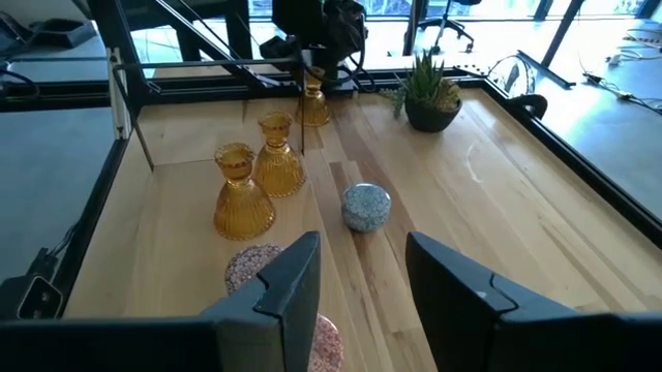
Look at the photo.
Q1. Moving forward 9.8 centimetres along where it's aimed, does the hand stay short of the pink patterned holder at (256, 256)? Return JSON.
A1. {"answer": true}

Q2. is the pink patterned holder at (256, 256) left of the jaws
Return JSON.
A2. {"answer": true}

